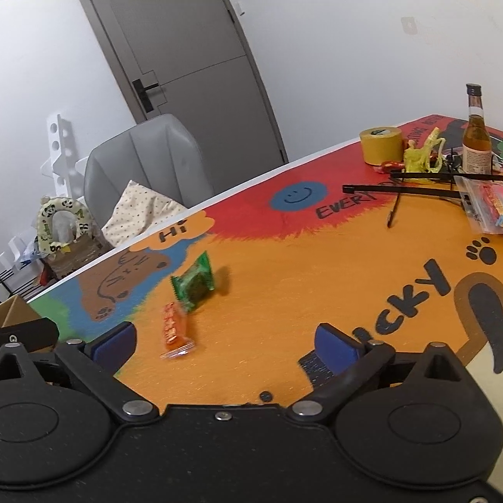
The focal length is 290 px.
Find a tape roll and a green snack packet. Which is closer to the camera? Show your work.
Tape roll: at (381, 144), depth ≈ 40.3 cm
Green snack packet: at (192, 287), depth ≈ 32.0 cm
Comparison: 32.0 < 40.3
Answer: green snack packet
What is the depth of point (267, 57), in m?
1.43
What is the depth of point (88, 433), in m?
0.04
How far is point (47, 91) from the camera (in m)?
1.39
